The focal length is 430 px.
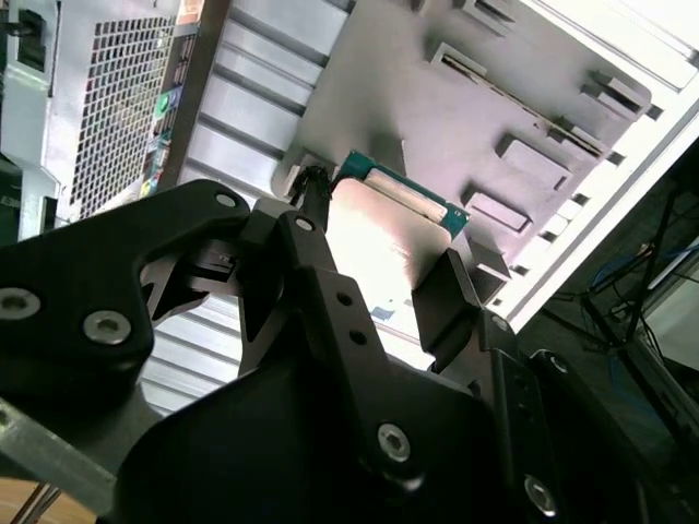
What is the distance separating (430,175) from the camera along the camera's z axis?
0.35 m

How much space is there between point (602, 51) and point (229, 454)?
1.141 ft

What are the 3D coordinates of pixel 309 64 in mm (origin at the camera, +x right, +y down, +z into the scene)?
(-28, -140, 313)

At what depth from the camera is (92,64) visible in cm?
18.3

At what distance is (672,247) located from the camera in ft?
4.24

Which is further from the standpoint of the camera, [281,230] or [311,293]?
[281,230]

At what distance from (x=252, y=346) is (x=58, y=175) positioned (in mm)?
153

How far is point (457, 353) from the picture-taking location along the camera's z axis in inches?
4.86

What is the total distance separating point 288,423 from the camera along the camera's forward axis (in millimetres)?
68

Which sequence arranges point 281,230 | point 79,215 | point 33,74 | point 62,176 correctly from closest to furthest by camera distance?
point 281,230, point 33,74, point 62,176, point 79,215

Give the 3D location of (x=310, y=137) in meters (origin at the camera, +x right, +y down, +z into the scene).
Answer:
(-0.029, -0.094, 0.335)

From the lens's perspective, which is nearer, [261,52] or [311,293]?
[311,293]

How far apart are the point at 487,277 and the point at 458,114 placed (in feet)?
0.45

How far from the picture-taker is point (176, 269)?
0.10m

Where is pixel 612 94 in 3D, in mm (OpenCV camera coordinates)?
(178, -111, 288)

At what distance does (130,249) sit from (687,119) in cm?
39.4

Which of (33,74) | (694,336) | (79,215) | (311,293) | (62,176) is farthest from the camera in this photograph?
(694,336)

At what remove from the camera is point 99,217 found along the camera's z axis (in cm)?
8.4

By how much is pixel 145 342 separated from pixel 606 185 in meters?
0.38

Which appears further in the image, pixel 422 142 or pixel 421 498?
pixel 422 142

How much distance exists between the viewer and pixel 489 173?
1.123 ft

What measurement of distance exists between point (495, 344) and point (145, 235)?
86 millimetres

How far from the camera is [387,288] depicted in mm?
157
